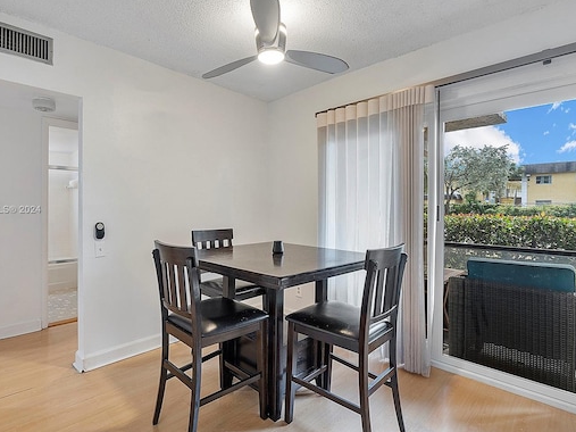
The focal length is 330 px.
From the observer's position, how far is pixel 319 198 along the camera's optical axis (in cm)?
335

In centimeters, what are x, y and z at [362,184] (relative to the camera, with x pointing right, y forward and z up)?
(66, 302, 28)

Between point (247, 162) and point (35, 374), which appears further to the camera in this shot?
point (247, 162)

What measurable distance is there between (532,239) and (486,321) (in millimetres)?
674

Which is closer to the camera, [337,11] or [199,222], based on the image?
[337,11]

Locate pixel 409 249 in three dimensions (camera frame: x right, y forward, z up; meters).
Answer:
(0.92, 2.65, -0.26)

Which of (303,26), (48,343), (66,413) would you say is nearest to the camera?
(66,413)

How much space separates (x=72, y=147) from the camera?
4.51 meters

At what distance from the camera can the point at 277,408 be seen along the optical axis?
1.97m

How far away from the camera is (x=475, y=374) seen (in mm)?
2585

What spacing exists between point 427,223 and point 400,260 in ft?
2.96

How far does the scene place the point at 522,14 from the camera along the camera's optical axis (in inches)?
89.5

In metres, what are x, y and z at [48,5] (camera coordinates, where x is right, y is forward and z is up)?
(-1.51, 1.93, 1.33)

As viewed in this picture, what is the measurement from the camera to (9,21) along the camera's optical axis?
6.59 feet

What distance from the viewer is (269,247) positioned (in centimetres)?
281

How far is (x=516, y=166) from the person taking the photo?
2.49m

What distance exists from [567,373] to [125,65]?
387cm

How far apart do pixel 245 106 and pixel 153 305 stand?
7.60ft

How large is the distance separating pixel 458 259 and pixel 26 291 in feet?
13.2

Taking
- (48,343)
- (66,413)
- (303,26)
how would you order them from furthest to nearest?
(48,343), (303,26), (66,413)

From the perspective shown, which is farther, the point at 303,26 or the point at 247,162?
the point at 247,162

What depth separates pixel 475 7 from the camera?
85.6 inches

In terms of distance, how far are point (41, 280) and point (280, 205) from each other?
2661 millimetres
